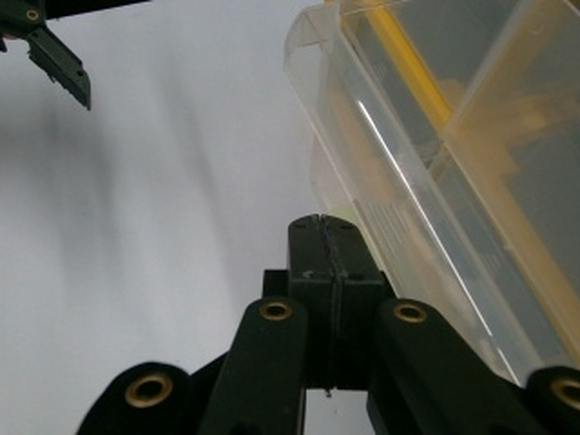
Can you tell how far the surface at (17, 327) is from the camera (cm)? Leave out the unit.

25.6

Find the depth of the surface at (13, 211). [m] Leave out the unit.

0.291

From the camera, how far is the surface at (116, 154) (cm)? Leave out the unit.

31.6

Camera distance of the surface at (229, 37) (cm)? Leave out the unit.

37.7

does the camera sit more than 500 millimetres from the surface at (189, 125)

no

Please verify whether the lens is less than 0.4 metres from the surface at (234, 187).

yes

